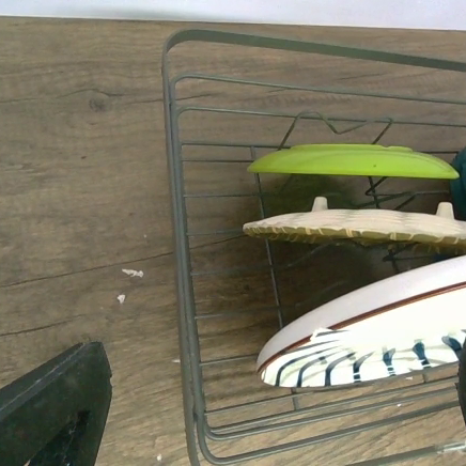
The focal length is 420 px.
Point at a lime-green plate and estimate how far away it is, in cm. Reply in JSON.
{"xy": [313, 158], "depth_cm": 25.3}
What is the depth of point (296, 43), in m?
0.421
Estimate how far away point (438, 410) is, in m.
0.337
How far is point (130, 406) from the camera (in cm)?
26.9
